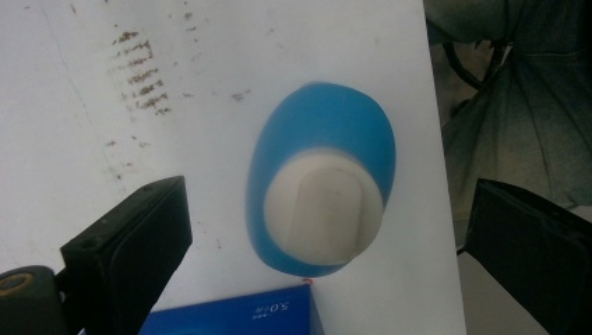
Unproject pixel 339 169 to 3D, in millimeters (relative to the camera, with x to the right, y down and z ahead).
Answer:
(10, 0, 73)

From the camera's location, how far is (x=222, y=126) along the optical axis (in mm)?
267

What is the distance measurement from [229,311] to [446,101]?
792 mm

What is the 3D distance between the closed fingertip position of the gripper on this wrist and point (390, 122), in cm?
17.1

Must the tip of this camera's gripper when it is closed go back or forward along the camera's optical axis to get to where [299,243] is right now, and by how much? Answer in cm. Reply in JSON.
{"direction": "back", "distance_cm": 3.5}

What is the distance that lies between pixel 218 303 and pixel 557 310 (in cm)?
29.3

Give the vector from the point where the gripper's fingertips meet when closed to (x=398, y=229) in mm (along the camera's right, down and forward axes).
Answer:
(87, 51, 171)

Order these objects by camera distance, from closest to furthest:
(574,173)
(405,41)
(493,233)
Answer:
(493,233)
(405,41)
(574,173)

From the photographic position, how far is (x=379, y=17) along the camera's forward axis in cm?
24.2

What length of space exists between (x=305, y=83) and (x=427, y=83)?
103 millimetres

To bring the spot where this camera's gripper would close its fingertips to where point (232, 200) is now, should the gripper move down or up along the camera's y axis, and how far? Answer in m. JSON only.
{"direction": "down", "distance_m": 0.023}

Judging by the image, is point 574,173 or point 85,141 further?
point 574,173

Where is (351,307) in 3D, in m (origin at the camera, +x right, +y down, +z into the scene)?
(0.055, 0.142, 0.307)

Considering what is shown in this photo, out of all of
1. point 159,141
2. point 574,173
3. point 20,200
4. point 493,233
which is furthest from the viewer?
point 574,173

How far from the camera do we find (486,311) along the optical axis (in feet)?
2.918

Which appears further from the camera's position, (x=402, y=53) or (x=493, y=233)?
(x=402, y=53)

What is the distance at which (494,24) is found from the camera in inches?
14.25

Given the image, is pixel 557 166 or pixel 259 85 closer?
pixel 259 85

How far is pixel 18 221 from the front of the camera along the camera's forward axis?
29.9 cm

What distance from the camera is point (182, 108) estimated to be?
0.868 ft

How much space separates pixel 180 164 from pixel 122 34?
4.65 inches

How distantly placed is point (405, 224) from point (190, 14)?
0.262m

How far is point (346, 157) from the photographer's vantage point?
7.9 cm

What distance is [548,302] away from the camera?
0.221 feet

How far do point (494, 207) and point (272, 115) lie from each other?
20.3cm

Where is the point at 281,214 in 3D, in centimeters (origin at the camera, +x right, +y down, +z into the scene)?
(-0.4, 1.2, 8.0)

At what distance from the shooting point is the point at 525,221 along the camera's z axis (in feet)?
0.237
